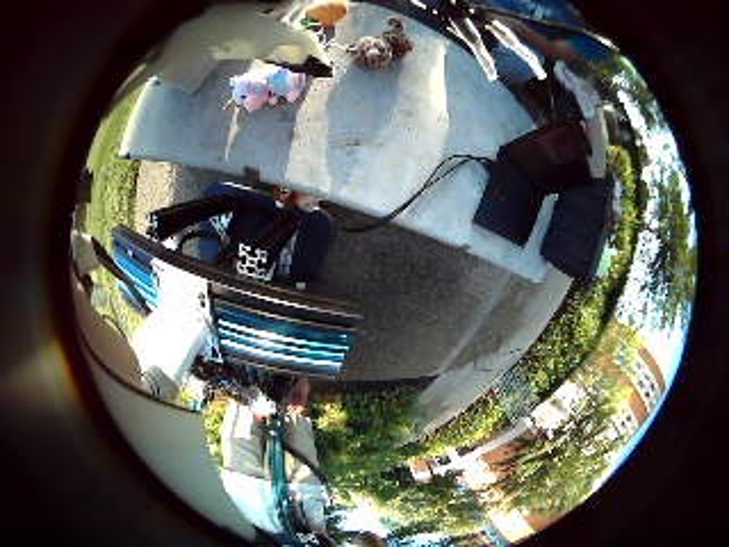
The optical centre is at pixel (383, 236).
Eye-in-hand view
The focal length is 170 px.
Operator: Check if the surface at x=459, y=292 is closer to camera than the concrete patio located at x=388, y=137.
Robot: no
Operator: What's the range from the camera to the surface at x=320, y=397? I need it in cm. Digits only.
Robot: 133
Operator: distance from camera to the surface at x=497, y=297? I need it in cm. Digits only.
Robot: 150
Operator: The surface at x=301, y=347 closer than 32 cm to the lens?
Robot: yes
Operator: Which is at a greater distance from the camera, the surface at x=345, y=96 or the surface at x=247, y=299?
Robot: surface at x=345, y=96
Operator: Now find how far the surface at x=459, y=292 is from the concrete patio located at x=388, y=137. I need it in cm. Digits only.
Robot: 128
